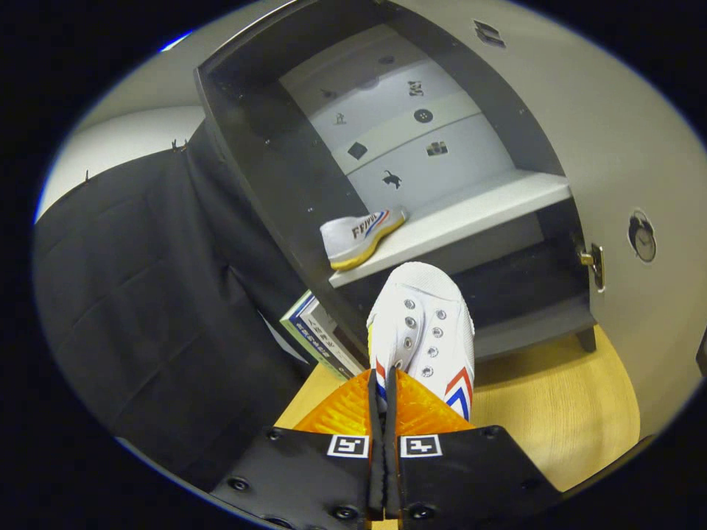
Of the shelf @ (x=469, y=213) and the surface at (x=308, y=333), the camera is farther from the surface at (x=308, y=333).
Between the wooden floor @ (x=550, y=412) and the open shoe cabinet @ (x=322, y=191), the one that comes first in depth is the wooden floor.
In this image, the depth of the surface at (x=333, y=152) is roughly 501 mm.
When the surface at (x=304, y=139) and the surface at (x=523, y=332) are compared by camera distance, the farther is the surface at (x=304, y=139).
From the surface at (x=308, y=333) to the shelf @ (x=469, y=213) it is 383 mm.
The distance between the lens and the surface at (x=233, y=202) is 845 mm.
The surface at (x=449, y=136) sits 394 mm from the camera.
